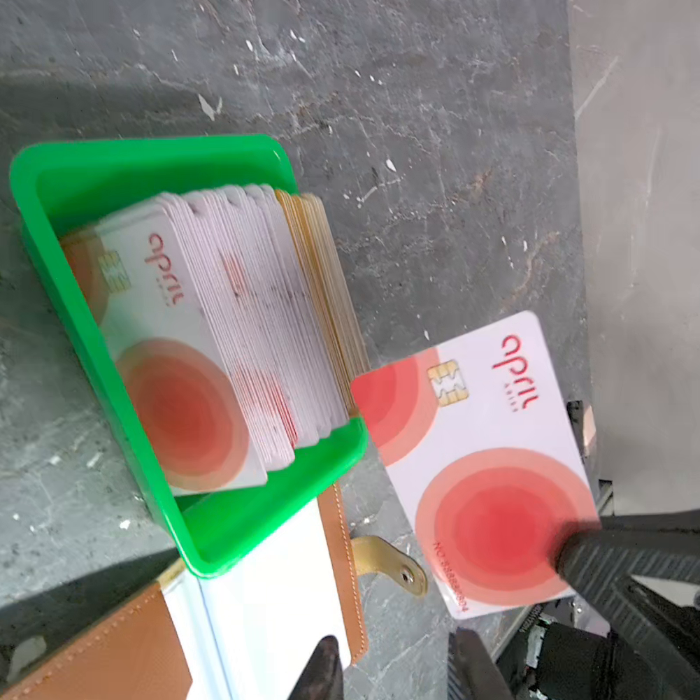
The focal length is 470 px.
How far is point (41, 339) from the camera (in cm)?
15.7
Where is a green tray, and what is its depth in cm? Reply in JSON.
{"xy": [75, 182], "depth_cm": 13.5}
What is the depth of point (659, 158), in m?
0.582
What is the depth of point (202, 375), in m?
0.153
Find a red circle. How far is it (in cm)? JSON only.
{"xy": [183, 397], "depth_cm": 15.7}
